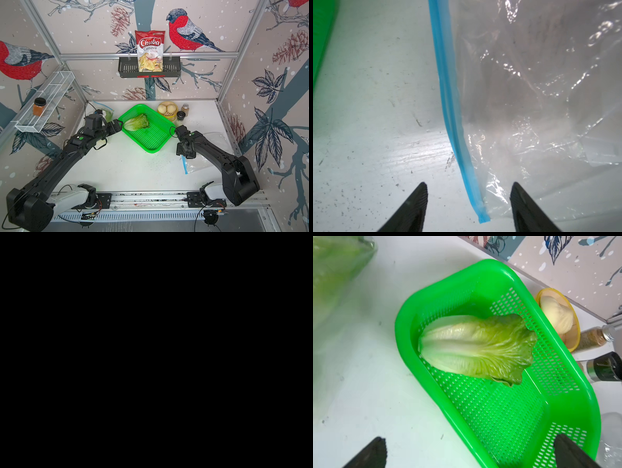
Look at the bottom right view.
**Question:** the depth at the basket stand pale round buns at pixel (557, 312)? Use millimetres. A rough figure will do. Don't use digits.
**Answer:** three hundred ninety-eight millimetres

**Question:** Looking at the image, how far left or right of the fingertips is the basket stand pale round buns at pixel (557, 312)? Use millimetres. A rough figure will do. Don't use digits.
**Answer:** two hundred millimetres to the right

